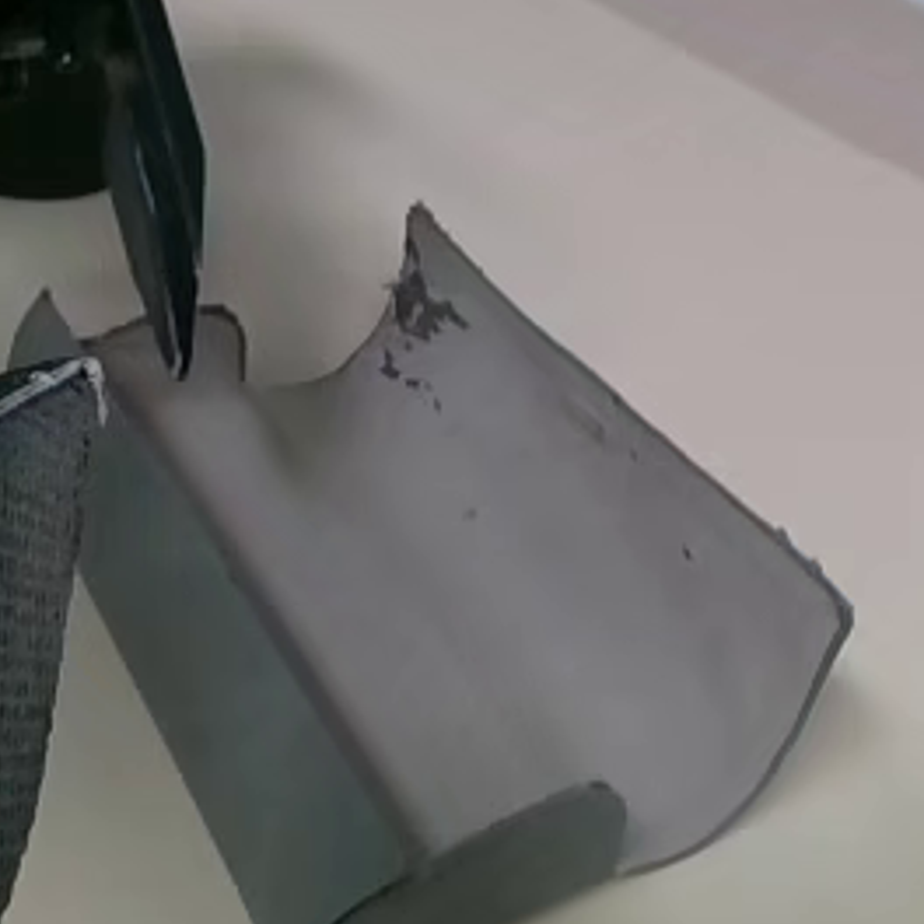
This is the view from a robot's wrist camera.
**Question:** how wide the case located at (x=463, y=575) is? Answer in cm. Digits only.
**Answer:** 11.9

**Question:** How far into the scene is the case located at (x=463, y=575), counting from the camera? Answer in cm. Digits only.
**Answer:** 29.2

